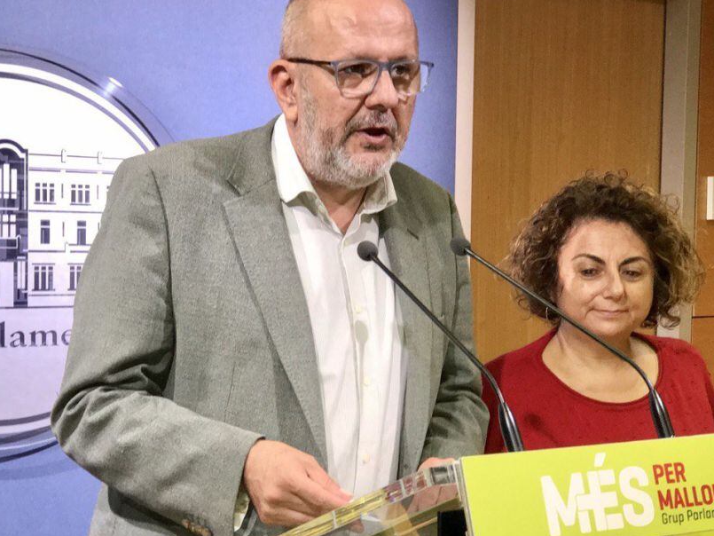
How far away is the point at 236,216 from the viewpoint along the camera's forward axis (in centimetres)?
137

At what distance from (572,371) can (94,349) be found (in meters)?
0.97

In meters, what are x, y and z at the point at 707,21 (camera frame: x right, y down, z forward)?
(1.33, -0.94, 3.59)

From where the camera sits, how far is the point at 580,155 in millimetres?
3469

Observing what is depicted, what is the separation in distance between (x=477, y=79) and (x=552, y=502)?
8.21 ft

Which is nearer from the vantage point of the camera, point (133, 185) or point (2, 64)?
point (133, 185)

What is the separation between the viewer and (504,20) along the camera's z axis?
10.6 ft

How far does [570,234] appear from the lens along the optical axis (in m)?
1.90

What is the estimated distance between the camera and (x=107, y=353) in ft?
4.01

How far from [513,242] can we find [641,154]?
5.86 feet

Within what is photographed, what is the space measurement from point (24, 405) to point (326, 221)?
1084mm

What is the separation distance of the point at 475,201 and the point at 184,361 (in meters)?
2.05

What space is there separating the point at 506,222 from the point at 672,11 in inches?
43.9

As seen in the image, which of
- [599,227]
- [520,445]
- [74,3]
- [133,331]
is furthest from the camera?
[74,3]

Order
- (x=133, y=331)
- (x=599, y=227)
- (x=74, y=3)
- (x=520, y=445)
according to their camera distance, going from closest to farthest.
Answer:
(x=520, y=445) → (x=133, y=331) → (x=599, y=227) → (x=74, y=3)

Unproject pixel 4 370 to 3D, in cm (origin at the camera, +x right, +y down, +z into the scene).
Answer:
(-82, 24, 214)

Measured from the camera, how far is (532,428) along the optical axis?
5.65ft

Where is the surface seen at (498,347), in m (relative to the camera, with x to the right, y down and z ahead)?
(0.49, 0.28, 3.27)

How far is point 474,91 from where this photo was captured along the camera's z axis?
3178mm

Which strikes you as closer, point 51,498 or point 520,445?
point 520,445

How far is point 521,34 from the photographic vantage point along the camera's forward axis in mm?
3291

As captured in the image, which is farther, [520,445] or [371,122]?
[371,122]

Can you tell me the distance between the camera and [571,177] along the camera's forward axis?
346cm
